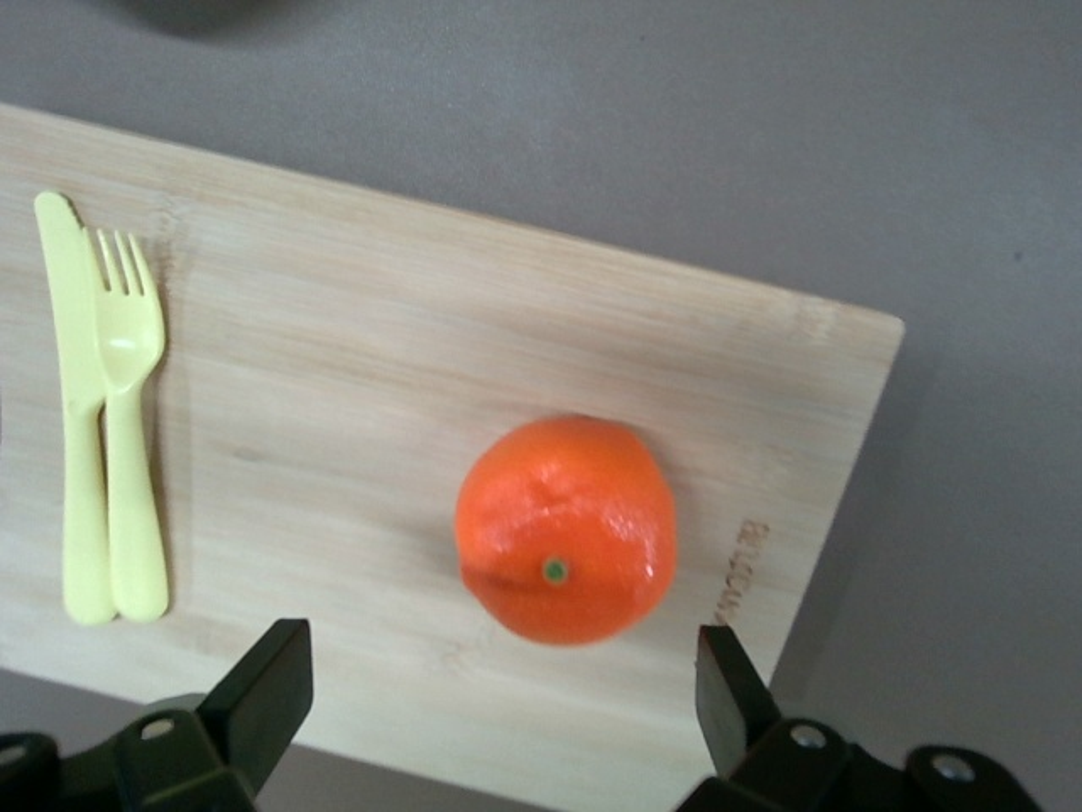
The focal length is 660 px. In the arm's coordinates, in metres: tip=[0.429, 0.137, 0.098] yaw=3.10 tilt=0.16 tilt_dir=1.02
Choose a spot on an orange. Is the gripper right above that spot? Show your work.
Orange: at (565, 515)
Going straight down, the gripper lands at: (522, 588)
Gap right in the image ≈ 0.013 m
Gap up in the image ≈ 0.024 m
Image right, in the arm's axes = (cos(yaw), sin(yaw)) = (cos(3.10), sin(3.10)) = (-0.999, 0.042)
Image up, in the arm's axes = (-sin(yaw), cos(yaw)) = (-0.042, -0.999)
Move = gap right · image right + gap up · image up = 0.013 · (-0.999, 0.042) + 0.024 · (-0.042, -0.999) = (-0.014, -0.023) m
Goal = tip + move = (0.429, 0.137) + (-0.014, -0.023) = (0.415, 0.114) m
Distance to move = √((-0.014)² + (-0.023)²) = 0.027 m
Lined up (within 0.02 m)? 0.027 ≥ 0.02, so no
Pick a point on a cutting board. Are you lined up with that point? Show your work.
Cutting board: at (362, 334)
Going straight down, the gripper lands at: (522, 588)
Gap right in the image ≈ -0.063 m
Gap up in the image ≈ 0.073 m
Image right, in the arm's axes = (cos(yaw), sin(yaw)) = (cos(3.10), sin(3.10)) = (-0.999, 0.042)
Image up, in the arm's axes = (-sin(yaw), cos(yaw)) = (-0.042, -0.999)
Move = gap right · image right + gap up · image up = -0.063 · (-0.999, 0.042) + 0.073 · (-0.042, -0.999) = (0.060, -0.076) m
Goal = tip + move = (0.429, 0.137) + (0.060, -0.076) = (0.489, 0.061) m
Distance to move = √(0.060² + (-0.076)²) = 0.097 m
Lined up (within 0.02 m)? 0.097 ≥ 0.02, so no
